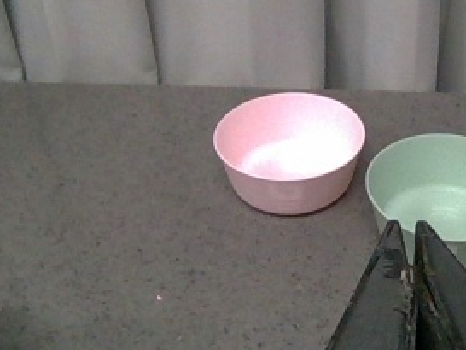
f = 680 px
Given a 7 cm finger opening, is the pink bowl located at (289, 147) too wide?
Yes.

Across the image, toward the pink bowl located at (289, 147), which way does the green bowl located at (453, 181) need to go? Left or right?
Left.

